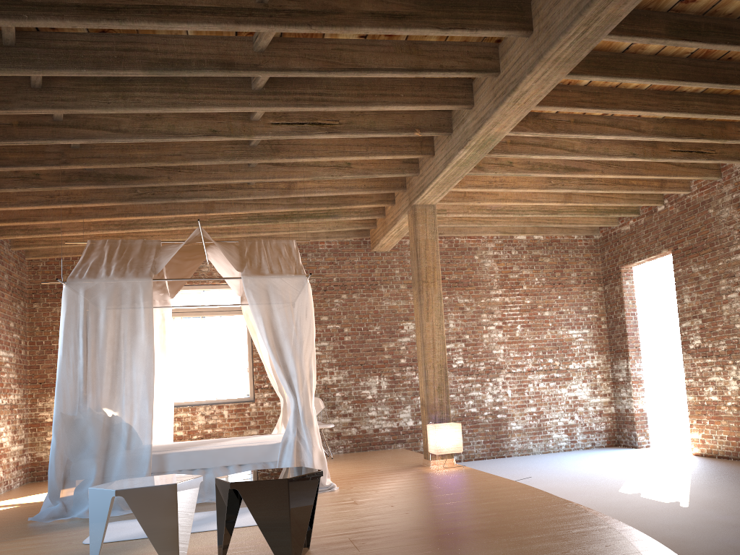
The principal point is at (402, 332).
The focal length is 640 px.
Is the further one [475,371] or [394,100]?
[475,371]

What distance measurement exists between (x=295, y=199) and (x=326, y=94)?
9.62ft

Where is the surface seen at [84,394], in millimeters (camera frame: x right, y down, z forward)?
(-2823, 548, 5672)

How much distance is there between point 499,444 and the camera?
10.4 metres

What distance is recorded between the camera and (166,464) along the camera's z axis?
5.88 meters

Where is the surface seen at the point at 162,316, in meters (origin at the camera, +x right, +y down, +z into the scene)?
(-2.88, -0.19, 7.69)

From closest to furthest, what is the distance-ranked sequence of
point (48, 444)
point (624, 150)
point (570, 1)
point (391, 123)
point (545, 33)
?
point (570, 1) → point (545, 33) → point (391, 123) → point (624, 150) → point (48, 444)

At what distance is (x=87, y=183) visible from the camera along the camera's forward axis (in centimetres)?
643

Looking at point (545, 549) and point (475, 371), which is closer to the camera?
point (545, 549)

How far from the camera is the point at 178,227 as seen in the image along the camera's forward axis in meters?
8.32

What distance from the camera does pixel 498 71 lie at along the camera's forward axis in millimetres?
5075

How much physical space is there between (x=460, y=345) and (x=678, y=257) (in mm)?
3519

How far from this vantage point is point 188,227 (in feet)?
27.4

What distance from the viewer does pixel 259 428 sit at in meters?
9.49

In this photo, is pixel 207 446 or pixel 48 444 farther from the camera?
pixel 48 444

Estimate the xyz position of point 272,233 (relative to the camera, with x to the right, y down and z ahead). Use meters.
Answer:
(-1.88, -1.44, 9.20)

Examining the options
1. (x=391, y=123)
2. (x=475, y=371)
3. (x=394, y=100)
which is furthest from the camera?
(x=475, y=371)

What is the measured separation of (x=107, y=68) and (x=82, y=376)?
2698 mm

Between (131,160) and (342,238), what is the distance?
437 cm

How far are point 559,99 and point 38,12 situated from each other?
13.7 feet

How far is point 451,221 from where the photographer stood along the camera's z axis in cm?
991

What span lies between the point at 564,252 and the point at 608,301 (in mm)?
1137

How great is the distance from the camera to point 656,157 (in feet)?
24.5
